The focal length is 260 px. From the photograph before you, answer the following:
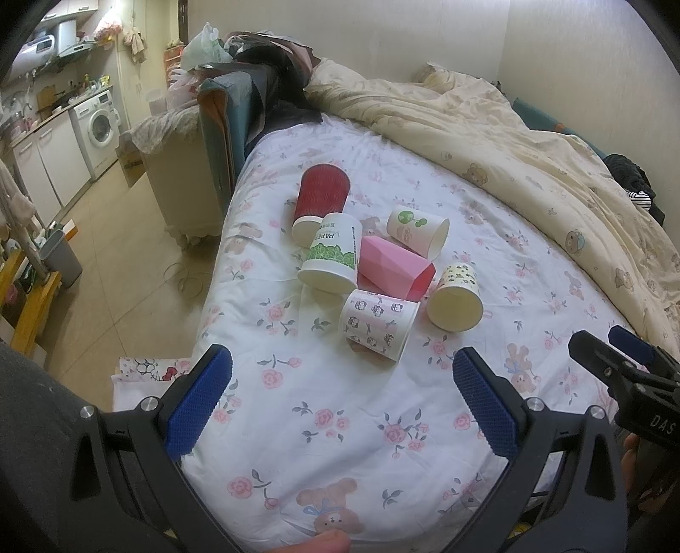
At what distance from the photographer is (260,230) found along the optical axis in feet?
1.210

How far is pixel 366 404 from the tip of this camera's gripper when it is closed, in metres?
0.141

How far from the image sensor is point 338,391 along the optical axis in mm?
239

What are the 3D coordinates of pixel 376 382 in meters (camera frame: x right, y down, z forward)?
(0.036, 0.112, 0.251)

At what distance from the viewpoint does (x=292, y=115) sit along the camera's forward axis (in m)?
0.794

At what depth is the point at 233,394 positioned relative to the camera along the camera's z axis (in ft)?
0.685

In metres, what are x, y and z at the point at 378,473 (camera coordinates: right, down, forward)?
(0.033, 0.180, 0.183)

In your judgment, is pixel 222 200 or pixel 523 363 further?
pixel 222 200

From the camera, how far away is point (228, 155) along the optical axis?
48.3cm

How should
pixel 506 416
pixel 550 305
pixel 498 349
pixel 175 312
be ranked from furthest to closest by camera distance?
pixel 175 312
pixel 550 305
pixel 498 349
pixel 506 416

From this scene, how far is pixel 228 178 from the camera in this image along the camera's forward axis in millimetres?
518

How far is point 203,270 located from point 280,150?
61.5cm

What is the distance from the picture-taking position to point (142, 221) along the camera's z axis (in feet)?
3.649

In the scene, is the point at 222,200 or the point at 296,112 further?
the point at 296,112

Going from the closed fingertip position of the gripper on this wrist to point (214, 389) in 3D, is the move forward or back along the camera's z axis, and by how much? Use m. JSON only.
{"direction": "back", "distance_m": 0.041}

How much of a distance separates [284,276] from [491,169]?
0.526 m

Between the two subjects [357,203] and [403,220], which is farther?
[357,203]

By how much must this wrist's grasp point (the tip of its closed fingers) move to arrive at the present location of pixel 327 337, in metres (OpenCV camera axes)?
(-0.015, 0.036, 0.152)

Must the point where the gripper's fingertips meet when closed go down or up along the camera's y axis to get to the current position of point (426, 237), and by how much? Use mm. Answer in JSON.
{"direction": "up", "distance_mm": 84}

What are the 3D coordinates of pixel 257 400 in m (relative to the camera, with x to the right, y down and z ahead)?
(-0.078, 0.117, 0.212)

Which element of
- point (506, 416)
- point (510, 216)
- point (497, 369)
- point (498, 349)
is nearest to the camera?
point (506, 416)

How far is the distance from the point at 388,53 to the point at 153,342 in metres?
1.856

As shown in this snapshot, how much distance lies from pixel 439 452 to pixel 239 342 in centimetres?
23.5

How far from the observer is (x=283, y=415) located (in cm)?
20.9

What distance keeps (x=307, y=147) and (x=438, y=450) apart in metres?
0.644

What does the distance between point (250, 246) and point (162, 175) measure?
2.132ft

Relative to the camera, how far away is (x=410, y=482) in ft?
0.574
